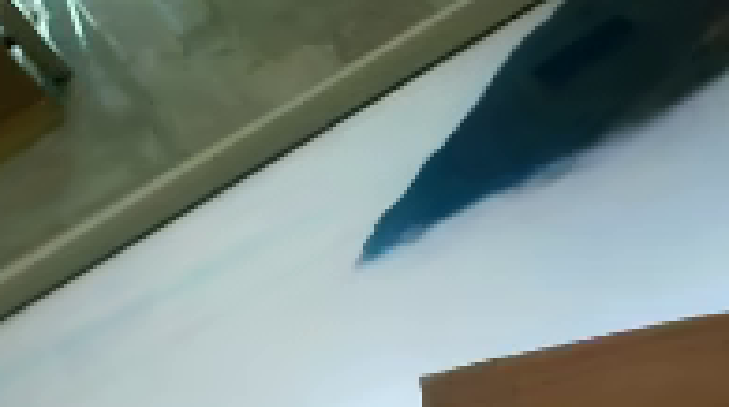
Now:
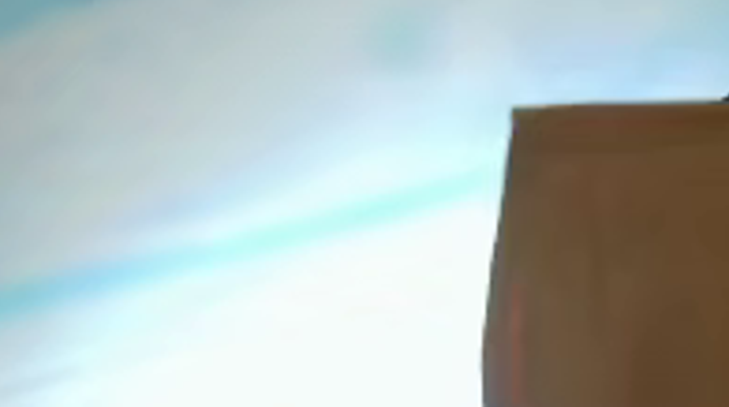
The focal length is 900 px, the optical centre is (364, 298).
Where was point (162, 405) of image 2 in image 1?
out of view
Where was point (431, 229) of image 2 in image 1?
out of view
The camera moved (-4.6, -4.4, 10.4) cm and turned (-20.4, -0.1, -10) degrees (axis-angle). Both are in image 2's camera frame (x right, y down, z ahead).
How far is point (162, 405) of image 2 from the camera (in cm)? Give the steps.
In image 1: out of view, so can't triangulate
Depth ≈ 59.2 cm
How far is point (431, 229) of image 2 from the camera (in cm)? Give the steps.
In image 1: out of view, so can't triangulate
Depth ≈ 56.2 cm
